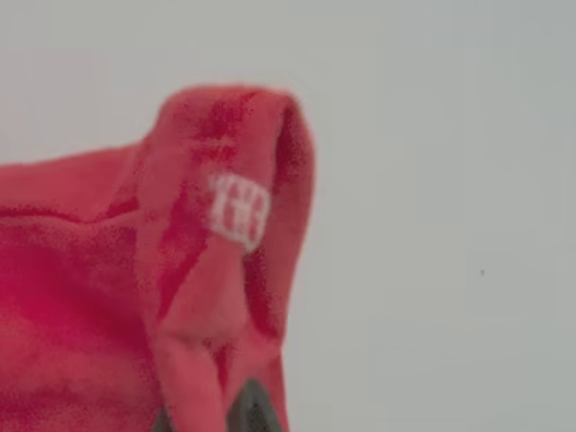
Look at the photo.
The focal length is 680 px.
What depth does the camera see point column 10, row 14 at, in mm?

272 millimetres

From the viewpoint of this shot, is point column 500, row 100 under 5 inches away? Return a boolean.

False

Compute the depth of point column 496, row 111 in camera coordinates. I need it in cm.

29.9 centimetres

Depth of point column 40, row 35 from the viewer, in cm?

27.2 centimetres

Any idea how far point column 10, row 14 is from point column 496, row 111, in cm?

20.0 centimetres

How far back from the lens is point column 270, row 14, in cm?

28.1 centimetres

